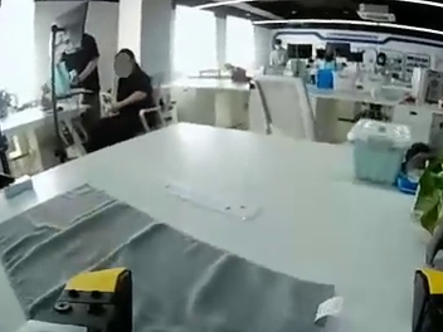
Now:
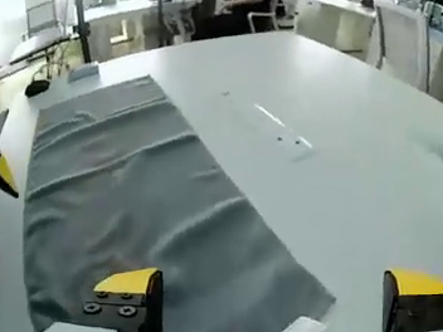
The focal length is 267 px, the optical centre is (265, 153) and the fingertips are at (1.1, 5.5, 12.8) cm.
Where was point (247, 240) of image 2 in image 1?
[253, 279]
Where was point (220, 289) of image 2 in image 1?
[260, 312]
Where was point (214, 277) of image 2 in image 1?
[250, 308]
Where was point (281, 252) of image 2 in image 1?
[281, 276]
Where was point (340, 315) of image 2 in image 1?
[344, 290]
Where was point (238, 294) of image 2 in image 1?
[272, 312]
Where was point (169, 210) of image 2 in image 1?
[180, 282]
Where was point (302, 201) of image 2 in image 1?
[273, 242]
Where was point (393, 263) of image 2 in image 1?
[361, 255]
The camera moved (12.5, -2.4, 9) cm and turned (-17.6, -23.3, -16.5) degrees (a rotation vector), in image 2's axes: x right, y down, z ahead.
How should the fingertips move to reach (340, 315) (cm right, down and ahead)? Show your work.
Match in image 1: (344, 290)
Lens distortion: too large to triangulate
Depth ≈ 24.1 cm
Right of the camera ≈ 8.1 cm
Down from the camera ≈ 17.4 cm
Offset = (right, down, depth) - fingertips = (8.1, 17.4, 24.1) - (1.1, 5.5, 12.8) = (7.0, 11.9, 11.3) cm
Is that point where the fingertips would close? no
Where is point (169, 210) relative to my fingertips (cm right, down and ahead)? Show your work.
Match in image 1: (180, 282)
Lens distortion: too large to triangulate
Depth ≈ 33.2 cm
Right of the camera ≈ -12.8 cm
Down from the camera ≈ 7.5 cm
Offset = (right, down, depth) - fingertips = (-12.8, 7.5, 33.2) - (1.1, 5.5, 12.8) = (-13.9, 2.0, 20.4) cm
Is that point where the fingertips would close? no
